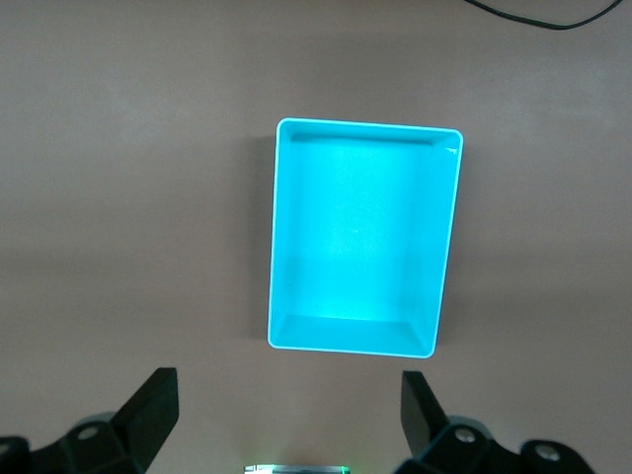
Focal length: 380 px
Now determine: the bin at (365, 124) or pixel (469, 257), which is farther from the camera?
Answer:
Between pixel (469, 257) and the bin at (365, 124), the one that lies farther from the camera is pixel (469, 257).
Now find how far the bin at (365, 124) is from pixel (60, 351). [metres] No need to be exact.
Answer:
Taking depth into account, pixel (60, 351) and the bin at (365, 124) are 0.65 m apart.
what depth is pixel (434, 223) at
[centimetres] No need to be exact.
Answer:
From where the picture was taken, pixel (434, 223) is about 57 cm away.
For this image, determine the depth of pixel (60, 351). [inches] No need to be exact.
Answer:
Along the camera's viewing axis, pixel (60, 351) is 26 in out.
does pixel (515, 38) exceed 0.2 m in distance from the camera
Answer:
yes
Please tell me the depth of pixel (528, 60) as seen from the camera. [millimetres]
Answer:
The distance between the lens and pixel (528, 60) is 565 mm.
